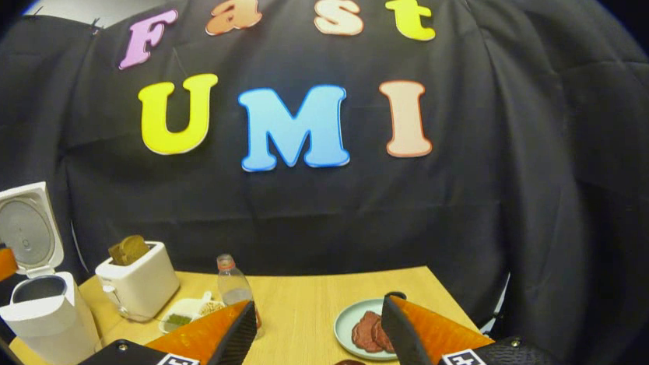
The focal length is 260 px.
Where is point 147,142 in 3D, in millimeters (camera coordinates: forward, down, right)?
(696, -168, -608)

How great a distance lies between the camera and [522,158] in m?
0.649

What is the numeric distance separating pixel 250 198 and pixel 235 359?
688mm

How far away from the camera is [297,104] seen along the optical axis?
29.35 inches

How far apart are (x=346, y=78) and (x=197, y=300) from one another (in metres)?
0.860

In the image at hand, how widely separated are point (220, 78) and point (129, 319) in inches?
33.61

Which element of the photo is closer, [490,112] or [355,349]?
[355,349]

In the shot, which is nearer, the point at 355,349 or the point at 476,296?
the point at 355,349

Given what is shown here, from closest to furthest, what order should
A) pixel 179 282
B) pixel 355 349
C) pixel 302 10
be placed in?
pixel 355 349 → pixel 179 282 → pixel 302 10

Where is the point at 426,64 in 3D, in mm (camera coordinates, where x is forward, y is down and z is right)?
(766, -496, 372)

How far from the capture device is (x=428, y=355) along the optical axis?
71 millimetres

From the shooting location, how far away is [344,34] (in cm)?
75.2

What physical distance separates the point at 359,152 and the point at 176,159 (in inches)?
23.39

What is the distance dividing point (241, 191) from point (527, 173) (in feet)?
3.118

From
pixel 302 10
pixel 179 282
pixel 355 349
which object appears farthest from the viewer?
pixel 302 10

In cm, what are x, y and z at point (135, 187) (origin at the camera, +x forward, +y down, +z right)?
(70.3, 0.9, -66.9)

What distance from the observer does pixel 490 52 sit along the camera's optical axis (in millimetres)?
717

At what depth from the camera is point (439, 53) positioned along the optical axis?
2.494ft

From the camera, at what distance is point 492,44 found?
69.8 centimetres

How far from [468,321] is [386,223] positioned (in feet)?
1.467

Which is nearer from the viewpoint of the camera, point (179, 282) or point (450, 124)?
point (179, 282)

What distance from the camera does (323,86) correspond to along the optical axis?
0.750 m

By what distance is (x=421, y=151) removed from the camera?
76.9 centimetres
